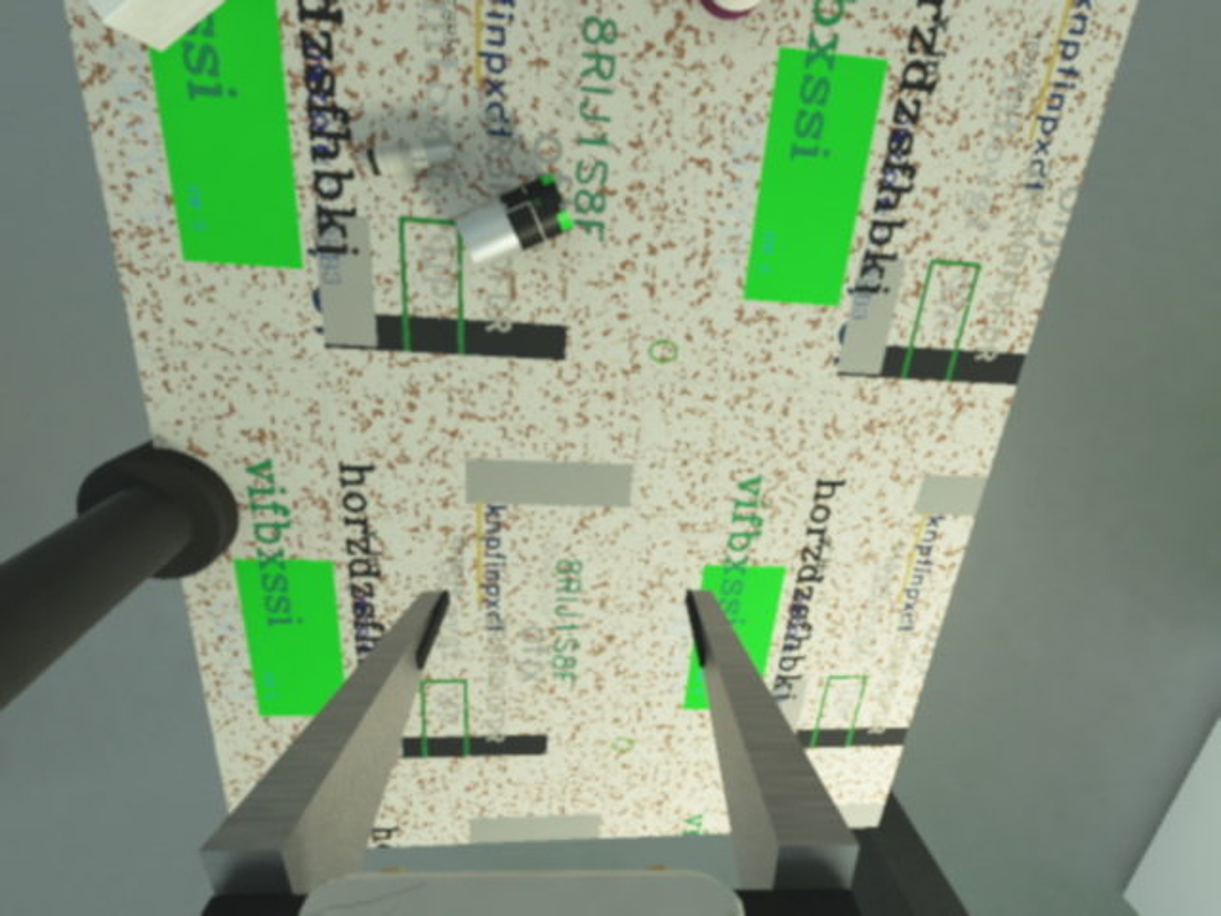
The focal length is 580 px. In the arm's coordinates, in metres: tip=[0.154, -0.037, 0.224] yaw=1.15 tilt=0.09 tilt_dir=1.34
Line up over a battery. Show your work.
Battery: at (514, 222)
Where the gripper would land: (556, 386)
Offset right in the image ~ -0.021 m
Offset up in the image ~ 0.102 m
Image right, in the arm's axes = (cos(yaw), sin(yaw)) = (cos(1.15), sin(1.15)) = (0.408, 0.913)
Image up, in the arm's axes = (-sin(yaw), cos(yaw)) = (-0.913, 0.408)
Move = offset right * image right + offset up * image up = -0.021 * (0.408, 0.913) + 0.102 * (-0.913, 0.408) = (-0.102, 0.022) m
New position = tip + move = (0.154, -0.037) + (-0.102, 0.022) = (0.052, -0.015) m
Distance to move = sqrt((-0.102)**2 + 0.022**2) = 0.104 m
Lined up before the move (within 0.02 m)? 0.104 >= 0.02, so no
